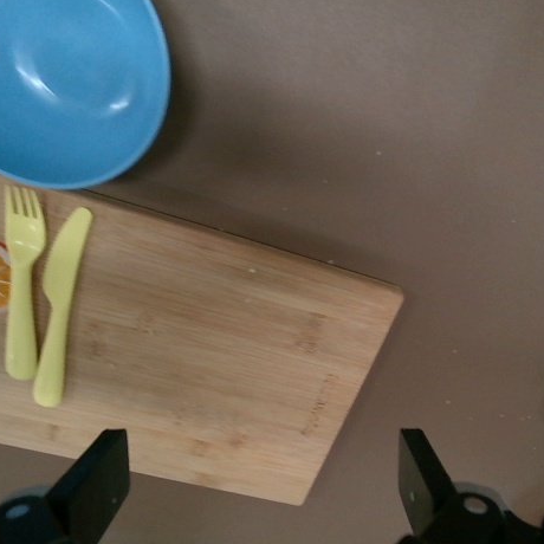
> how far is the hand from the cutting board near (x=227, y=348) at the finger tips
about 19.9 cm
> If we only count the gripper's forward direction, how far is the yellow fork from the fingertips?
about 14.9 cm
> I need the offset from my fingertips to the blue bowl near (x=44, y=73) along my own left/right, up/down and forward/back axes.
left by 14.0 cm / up by 16.7 cm / forward by 12.5 cm
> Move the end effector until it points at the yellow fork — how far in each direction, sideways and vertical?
left by 17.0 cm / up by 7.7 cm
